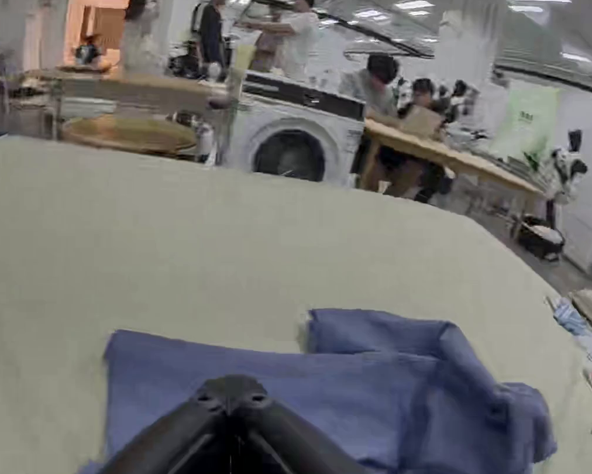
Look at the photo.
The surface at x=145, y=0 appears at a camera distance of 209 centimetres.
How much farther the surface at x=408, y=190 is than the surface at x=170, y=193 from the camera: 164 centimetres.
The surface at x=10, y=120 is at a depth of 256 centimetres.
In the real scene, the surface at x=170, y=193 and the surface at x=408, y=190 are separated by 197 centimetres, point to point.
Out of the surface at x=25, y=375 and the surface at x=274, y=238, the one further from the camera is the surface at x=274, y=238.
